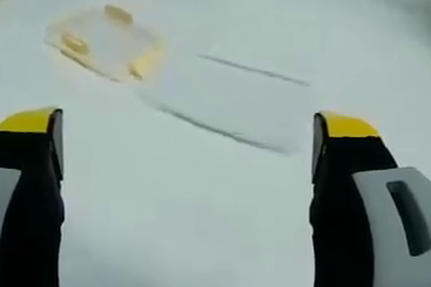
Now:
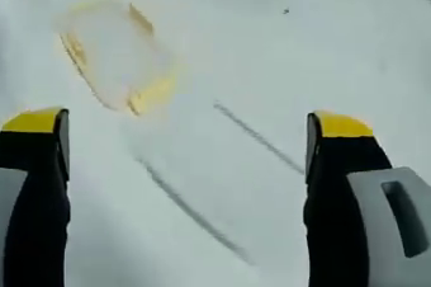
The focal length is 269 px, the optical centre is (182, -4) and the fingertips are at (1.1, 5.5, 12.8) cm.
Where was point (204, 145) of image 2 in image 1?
[204, 84]
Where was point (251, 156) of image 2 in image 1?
[245, 81]
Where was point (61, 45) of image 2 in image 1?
[55, 50]
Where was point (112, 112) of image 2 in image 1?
[118, 83]
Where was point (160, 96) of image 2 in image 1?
[155, 62]
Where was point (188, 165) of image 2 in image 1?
[198, 100]
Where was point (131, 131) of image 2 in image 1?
[141, 91]
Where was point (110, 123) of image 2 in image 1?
[121, 90]
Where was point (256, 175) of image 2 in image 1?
[256, 93]
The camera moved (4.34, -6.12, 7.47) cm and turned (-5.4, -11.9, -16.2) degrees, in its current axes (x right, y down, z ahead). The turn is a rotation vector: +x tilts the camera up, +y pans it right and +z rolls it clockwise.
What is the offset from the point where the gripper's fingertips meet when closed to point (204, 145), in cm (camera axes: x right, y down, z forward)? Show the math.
Same point in image 1: (204, 84)
Lens distortion: too large to triangulate
Depth by eye ~ 24.3 cm
Right of the camera ~ 2.3 cm
Down from the camera ~ 15.1 cm
From the fingertips = (right, down, depth) - fingertips = (2.3, 15.1, 24.3) - (1.1, 5.5, 12.8) = (1.2, 9.6, 11.5) cm
Is that point where the fingertips would close? no
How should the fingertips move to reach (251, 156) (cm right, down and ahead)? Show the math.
Same point in image 1: (245, 81)
Lens distortion: too large to triangulate
Depth by eye ~ 23.4 cm
Right of the camera ~ 7.1 cm
Down from the camera ~ 16.4 cm
From the fingertips = (right, down, depth) - fingertips = (7.1, 16.4, 23.4) - (1.1, 5.5, 12.8) = (6.0, 10.9, 10.6) cm
Is that point where the fingertips would close? no
